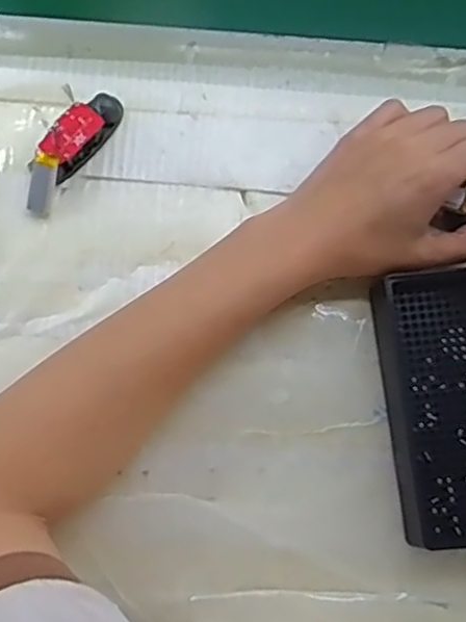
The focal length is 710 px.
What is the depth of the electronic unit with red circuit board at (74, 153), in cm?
39.9
